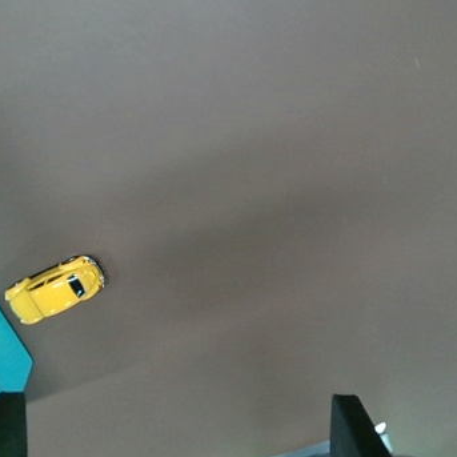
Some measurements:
Operator: length the yellow beetle car near (x=44, y=295) please
Robot: approx. 9.2cm
Operator: I'm wondering whether the yellow beetle car near (x=44, y=295) is less wide than 1.7cm.
Robot: no
Operator: Tell me the distance from the viewpoint to the yellow beetle car near (x=44, y=295).
Robot: approx. 48.1cm
